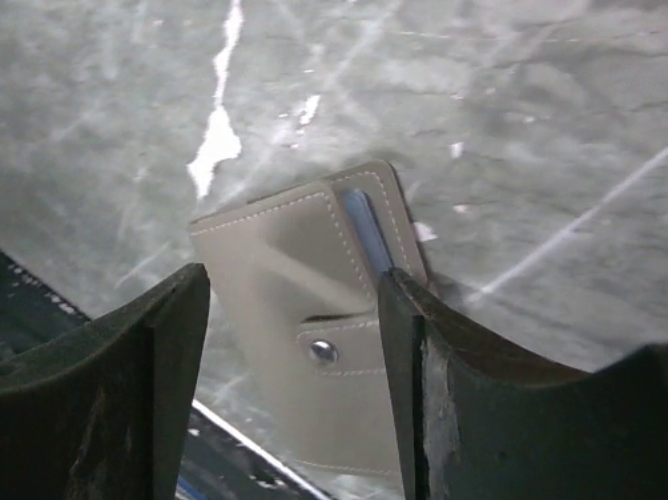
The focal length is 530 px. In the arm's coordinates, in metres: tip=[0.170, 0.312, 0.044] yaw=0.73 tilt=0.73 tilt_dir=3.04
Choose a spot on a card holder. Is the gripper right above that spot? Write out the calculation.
Card holder: at (293, 273)
Where the gripper would land: (333, 249)
Error right in the image: about -0.015 m
Error up in the image: about -0.012 m
Image right, in the arm's axes = (cos(yaw), sin(yaw)) = (cos(0.73), sin(0.73)) = (0.745, 0.667)
Image up, in the arm's axes = (-sin(yaw), cos(yaw)) = (-0.667, 0.745)
Move = error right * image right + error up * image up = -0.015 * (0.745, 0.667) + (-0.012) * (-0.667, 0.745) = (-0.003, -0.019) m
Goal = tip + move = (0.170, 0.312) + (-0.003, -0.019) = (0.167, 0.293) m
Length of the move = sqrt((-0.003)^2 + (-0.019)^2) = 0.019 m
Lined up (within 0.02 m)? 0.019 < 0.02, so yes
